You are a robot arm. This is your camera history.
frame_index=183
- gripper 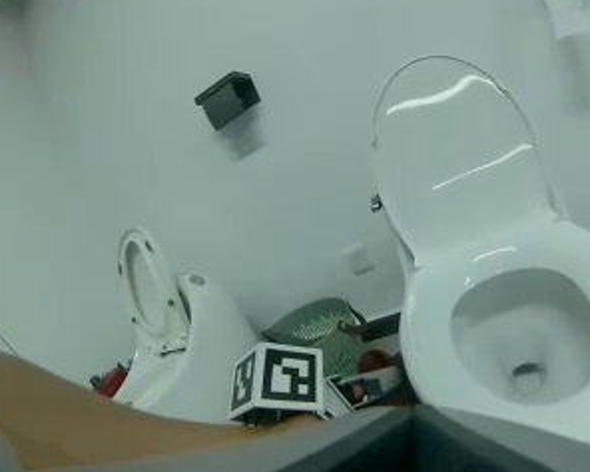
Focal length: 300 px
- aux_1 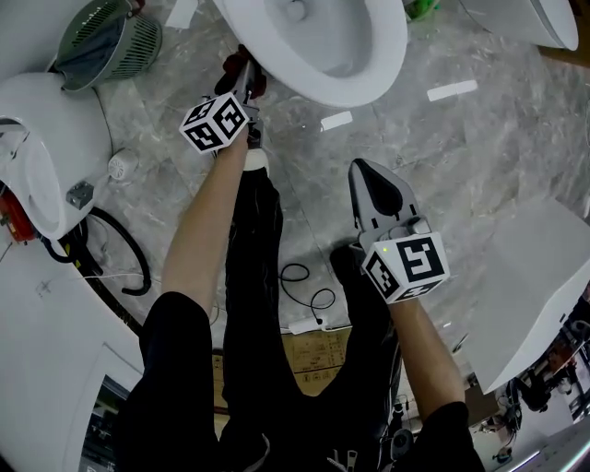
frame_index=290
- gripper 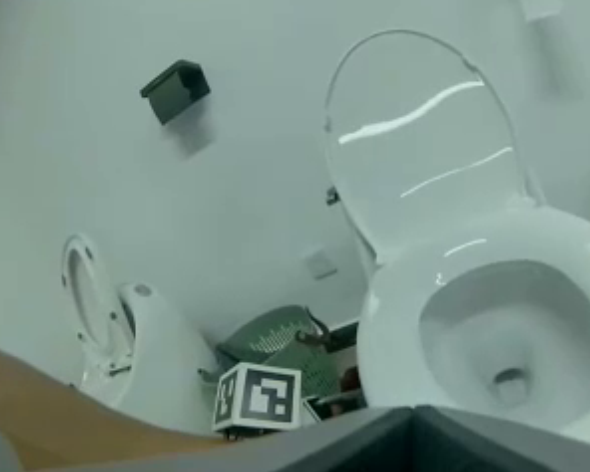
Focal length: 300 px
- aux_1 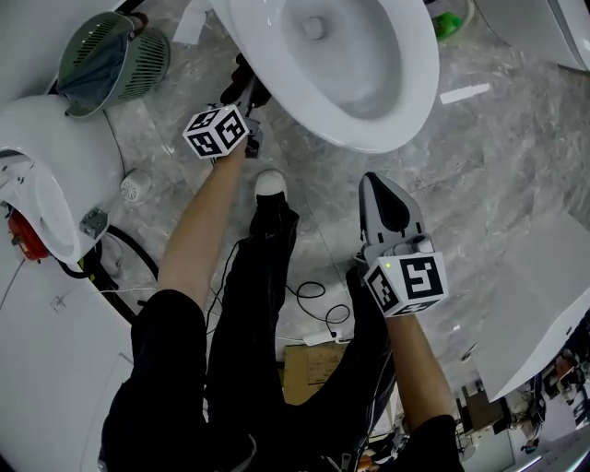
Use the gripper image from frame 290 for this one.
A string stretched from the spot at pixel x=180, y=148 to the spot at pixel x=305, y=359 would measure 0.800 m.
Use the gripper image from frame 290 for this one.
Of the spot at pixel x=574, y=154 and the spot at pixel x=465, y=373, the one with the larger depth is the spot at pixel x=574, y=154.
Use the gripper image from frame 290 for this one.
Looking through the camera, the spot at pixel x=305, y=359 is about 0.760 m away.
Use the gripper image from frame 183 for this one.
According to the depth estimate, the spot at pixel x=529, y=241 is 0.426 m from the camera.
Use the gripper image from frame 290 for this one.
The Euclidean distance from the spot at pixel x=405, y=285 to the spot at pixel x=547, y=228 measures 0.237 m.
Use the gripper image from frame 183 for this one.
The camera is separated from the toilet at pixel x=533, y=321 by 0.471 m.
